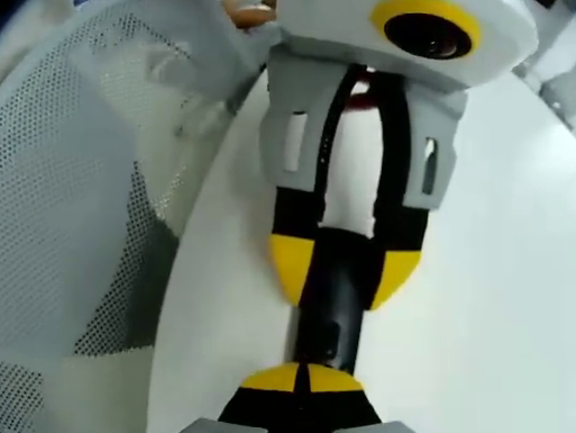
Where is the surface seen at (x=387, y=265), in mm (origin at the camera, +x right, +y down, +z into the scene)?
(53, 25, 116)

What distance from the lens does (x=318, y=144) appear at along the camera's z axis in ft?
0.335

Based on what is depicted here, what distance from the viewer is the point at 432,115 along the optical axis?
3.50 inches

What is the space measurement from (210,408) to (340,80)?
0.661 feet

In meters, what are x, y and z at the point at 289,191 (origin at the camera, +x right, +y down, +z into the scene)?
(0.000, -0.011, 0.110)

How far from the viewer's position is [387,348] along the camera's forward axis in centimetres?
13.2

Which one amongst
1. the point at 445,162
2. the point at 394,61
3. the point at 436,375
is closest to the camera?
the point at 394,61

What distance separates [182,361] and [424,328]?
0.565ft

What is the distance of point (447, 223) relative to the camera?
16.6cm

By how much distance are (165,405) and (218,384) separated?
5.0 centimetres

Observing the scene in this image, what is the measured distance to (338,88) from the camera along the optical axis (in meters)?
0.093

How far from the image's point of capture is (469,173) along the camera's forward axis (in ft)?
0.612

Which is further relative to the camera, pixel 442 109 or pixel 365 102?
pixel 365 102

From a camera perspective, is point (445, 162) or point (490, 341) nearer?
point (445, 162)

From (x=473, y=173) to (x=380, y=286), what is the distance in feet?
0.574

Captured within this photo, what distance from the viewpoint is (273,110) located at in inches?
3.85

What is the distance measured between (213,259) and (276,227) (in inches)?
2.38

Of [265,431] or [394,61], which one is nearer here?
[265,431]

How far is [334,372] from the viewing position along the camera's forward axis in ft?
0.279

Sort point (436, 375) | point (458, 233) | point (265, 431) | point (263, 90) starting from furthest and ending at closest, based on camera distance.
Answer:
point (263, 90) → point (458, 233) → point (436, 375) → point (265, 431)

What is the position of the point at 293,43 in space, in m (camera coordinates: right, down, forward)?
(0.001, -0.066, 0.073)

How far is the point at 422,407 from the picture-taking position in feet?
0.371

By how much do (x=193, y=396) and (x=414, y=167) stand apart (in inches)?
7.48
